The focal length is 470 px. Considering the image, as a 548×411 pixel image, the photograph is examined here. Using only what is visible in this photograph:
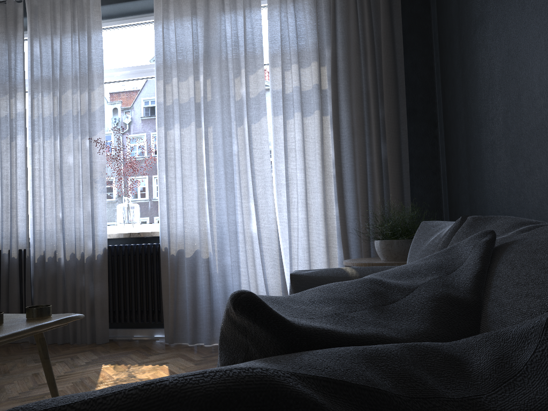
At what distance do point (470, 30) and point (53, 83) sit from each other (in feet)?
10.0

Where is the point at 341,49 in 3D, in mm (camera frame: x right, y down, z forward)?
(472, -1150, 3337)

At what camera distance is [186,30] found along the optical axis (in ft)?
11.7

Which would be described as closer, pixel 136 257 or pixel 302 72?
pixel 302 72

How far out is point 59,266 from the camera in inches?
144

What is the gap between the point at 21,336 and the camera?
1314 millimetres

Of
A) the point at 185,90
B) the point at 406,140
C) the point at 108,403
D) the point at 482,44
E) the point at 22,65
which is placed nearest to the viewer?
the point at 108,403

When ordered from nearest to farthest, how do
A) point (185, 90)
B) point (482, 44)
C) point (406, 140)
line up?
point (482, 44)
point (406, 140)
point (185, 90)

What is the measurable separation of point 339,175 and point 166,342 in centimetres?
176

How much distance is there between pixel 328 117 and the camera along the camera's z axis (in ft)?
10.8

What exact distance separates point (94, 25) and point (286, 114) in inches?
67.8

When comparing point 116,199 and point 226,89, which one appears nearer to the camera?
point 226,89

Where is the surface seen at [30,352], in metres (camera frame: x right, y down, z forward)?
(-1.75, 1.00, 3.42)

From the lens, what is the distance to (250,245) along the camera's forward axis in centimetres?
333

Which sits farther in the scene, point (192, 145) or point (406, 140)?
point (192, 145)

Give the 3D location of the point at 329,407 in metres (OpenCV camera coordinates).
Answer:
(0.04, 0.13, 0.32)

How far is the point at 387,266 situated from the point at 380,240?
0.97 ft

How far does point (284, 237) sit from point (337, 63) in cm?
126

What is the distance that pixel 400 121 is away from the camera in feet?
10.6

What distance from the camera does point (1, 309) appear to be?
378cm

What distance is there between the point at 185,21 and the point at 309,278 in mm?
2401

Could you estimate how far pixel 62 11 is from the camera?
375 centimetres

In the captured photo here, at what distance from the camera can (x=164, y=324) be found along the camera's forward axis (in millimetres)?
3538
